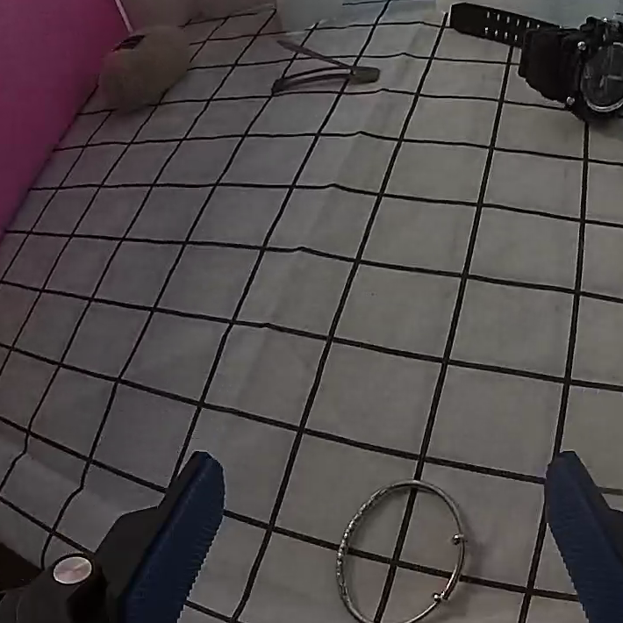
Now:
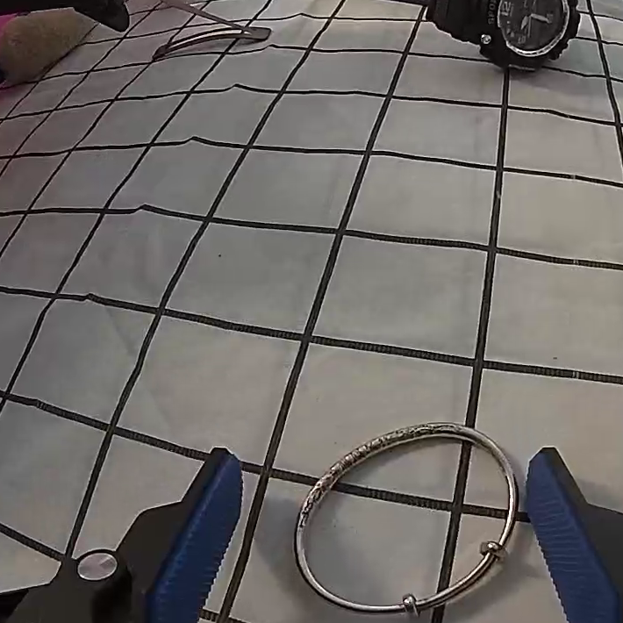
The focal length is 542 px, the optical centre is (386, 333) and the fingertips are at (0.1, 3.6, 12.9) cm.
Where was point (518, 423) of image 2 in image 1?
[591, 427]
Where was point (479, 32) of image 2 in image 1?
[565, 95]
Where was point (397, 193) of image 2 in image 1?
[504, 243]
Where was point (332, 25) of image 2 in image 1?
[433, 68]
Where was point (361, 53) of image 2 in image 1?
[463, 101]
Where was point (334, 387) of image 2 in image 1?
[467, 398]
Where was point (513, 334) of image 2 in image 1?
[592, 360]
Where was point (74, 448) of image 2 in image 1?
[268, 445]
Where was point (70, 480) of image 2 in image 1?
[267, 469]
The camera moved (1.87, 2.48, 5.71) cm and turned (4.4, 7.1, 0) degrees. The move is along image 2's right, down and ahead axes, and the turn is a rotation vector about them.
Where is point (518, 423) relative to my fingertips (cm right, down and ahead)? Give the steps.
In image 1: (591, 427)
Lens distortion: too large to triangulate
Depth ≈ 12.7 cm
Right of the camera = (x − centre x) × depth / focal length = (518 − 386) × 12.7 / 542 = 3.1 cm
Down from the camera = (y − centre y) × depth / focal length = (423 − 333) × 12.7 / 542 = 2.1 cm
From the fingertips = (right, down, depth) − fingertips = (3.1, 2.1, 12.7) − (0.1, 3.6, 12.9) = (3.0, -1.5, -0.2) cm
If I closed now, would that point be between the fingertips? maybe
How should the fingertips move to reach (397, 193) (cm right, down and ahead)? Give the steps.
In image 1: (504, 243)
Lens distortion: small
Corrected for the turn = (504, 243) rotated by (-4.4, -7.1, 0) degrees = (434, 287)
Disparity in y = 287 − 193 = 94 px
Pixels from centre = 287 − 333 = -46 px
Depth = (focal length × move down − pixels from centre × move ahead) / disparity = (542 × 2.48 − (-46) × 5.71) / 94 = (1344.16 − (-262.66)) / 94 = 1606.82 / 94 = 17.1 cm
Right of the camera = (x − centre x) × depth / focal length = (397 − 386) × 17.1 / 542 = 0.3 cm
Down from the camera = (y − centre y) × depth / focal length = (193 − 333) × 17.1 / 542 = -4.4 cm
From the fingertips = (right, down, depth) − fingertips = (0.3, -4.4, 17.1) − (0.1, 3.6, 12.9) = (0.2, -8.0, 4.2) cm
If I closed now, would that point be between the fingertips? no
